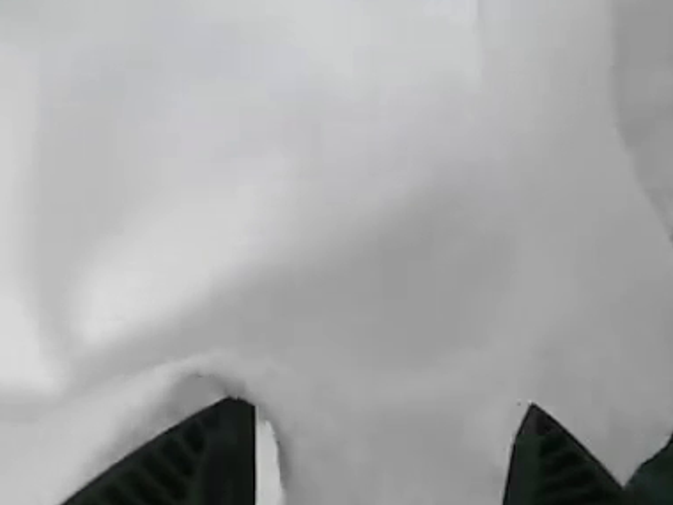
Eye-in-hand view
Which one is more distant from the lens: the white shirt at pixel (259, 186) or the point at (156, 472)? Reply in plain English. The white shirt at pixel (259, 186), by depth.
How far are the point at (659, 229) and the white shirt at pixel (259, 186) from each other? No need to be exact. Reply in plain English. Around 7 cm, point to point.
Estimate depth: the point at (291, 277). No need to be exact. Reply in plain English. It's roughly 14 cm from the lens.
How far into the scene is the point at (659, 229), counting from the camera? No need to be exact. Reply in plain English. I'd estimate 15 cm.
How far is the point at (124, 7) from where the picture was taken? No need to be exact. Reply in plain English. It's roughly 14 cm from the lens.
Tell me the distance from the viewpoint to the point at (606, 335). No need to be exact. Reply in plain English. About 15 cm.
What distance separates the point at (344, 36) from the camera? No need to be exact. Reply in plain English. 14 cm or so.
